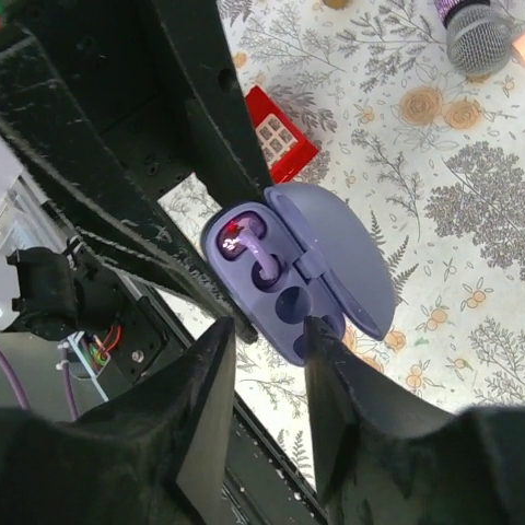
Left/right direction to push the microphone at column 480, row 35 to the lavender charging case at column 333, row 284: left.
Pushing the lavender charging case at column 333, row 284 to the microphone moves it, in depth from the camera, farther
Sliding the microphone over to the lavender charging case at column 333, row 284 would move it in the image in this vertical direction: down.
